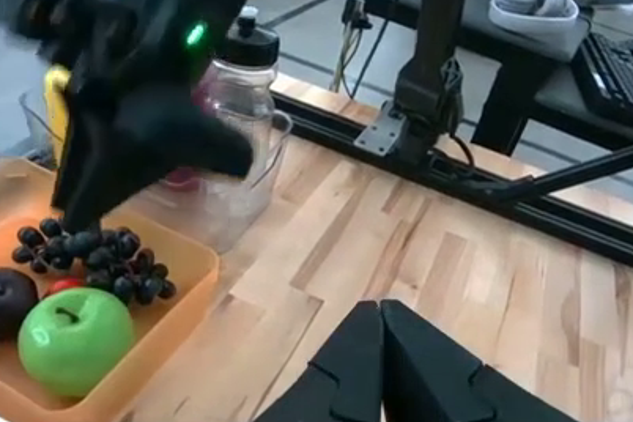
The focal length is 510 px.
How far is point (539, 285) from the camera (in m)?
0.616
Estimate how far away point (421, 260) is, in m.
0.608
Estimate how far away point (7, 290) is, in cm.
40.1
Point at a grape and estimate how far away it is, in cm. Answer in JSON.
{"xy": [22, 255], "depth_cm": 46.9}
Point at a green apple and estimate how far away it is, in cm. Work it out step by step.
Location: (74, 337)
Edges: (39, 302), (108, 371)
Apparent size = √((108 - 39)² + (371 - 302)²) = 98 px
Physical size ≈ 7.2 cm
Depth = focal length × physical size / apparent size = 510 × 7.2 / 98 = 37.5 cm
